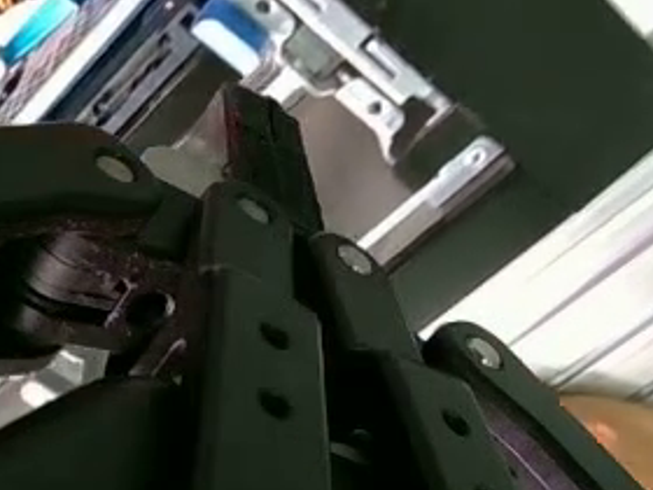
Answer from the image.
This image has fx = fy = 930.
Query: Is pixel (222, 257) farther from the camera than pixel (232, 169), or is it the other way around?
Result: Pixel (232, 169).
Query: Estimate depth: pixel (544, 325).
Result: 46.9 centimeters.
Query: Does pixel (145, 488) or pixel (262, 271) sit farther from the camera?
Result: Pixel (262, 271).
Query: Give me the depth of pixel (215, 234).
Result: 11.2 centimeters.
